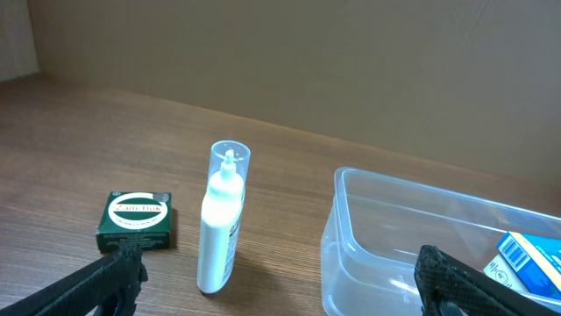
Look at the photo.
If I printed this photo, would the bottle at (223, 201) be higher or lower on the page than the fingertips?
In the photo, the bottle at (223, 201) appears higher than the fingertips.
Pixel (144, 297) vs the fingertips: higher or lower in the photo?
In the photo, pixel (144, 297) appears lower than the fingertips.
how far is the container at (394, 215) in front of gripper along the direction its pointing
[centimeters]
That'd be 19.6 cm.
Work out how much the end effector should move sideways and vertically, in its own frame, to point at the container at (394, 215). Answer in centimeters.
The alignment correction needed for the container at (394, 215) in gripper coordinates is 13.2 cm to the right and 13.1 cm down.
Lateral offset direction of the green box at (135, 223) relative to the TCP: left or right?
Left, judging by the image.
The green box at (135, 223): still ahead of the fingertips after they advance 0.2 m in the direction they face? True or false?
False
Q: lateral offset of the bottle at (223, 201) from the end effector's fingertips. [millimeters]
About 42 mm to the left.
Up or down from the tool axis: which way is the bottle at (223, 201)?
In the gripper's own frame, the vertical direction toward the bottle at (223, 201) is down.
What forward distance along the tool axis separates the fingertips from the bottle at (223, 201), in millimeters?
About 106 mm along the axis.
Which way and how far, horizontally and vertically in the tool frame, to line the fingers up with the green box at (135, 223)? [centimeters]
In the gripper's own frame, pointing the fingers straight at the green box at (135, 223) calls for a shift of 14.1 cm to the left and 10.5 cm down.
